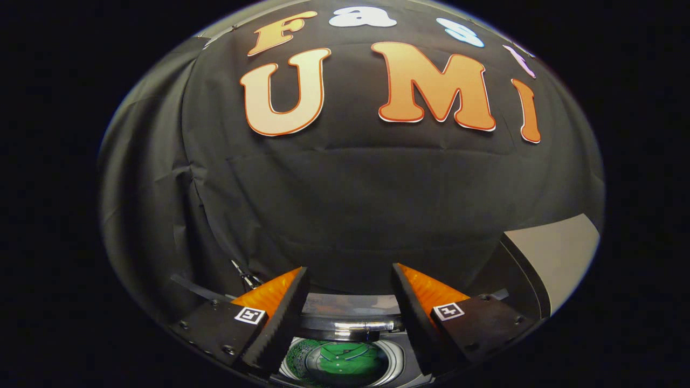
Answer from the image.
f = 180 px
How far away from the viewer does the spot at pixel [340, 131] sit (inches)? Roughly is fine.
18 inches.
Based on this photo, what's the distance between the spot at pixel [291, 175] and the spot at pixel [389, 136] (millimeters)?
321 millimeters.
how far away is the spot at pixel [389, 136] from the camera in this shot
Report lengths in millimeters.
435 millimeters.
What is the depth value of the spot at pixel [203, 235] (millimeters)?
530 millimeters.
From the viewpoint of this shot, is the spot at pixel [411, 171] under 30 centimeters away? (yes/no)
No.
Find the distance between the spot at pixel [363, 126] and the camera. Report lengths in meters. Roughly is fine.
0.43 meters.
